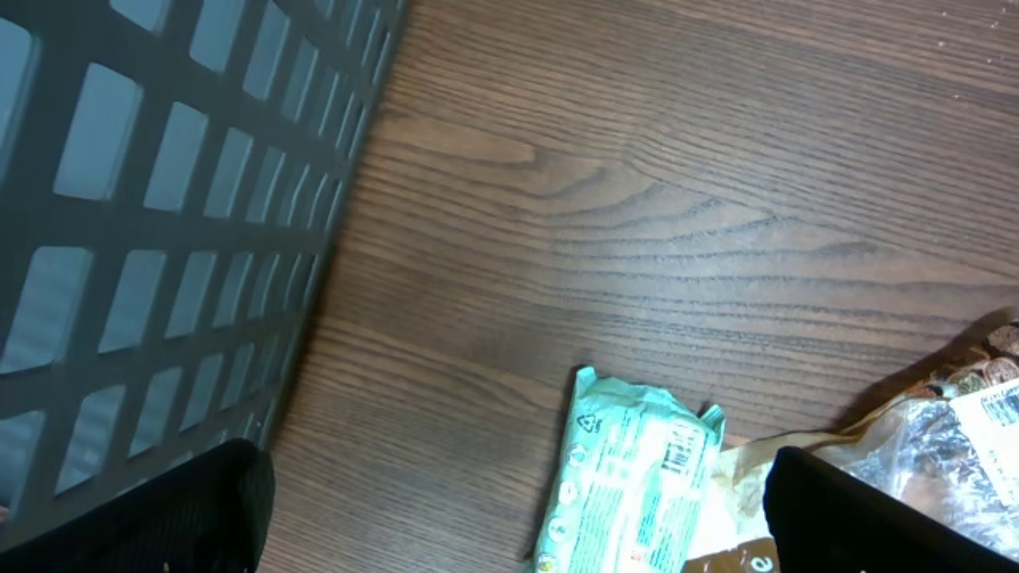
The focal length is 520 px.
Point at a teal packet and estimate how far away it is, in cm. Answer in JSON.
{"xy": [642, 446], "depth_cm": 25.7}
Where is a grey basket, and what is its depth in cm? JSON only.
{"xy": [188, 105], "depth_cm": 12.6}
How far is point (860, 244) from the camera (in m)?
0.270
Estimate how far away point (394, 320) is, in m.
0.288
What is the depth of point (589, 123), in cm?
27.8
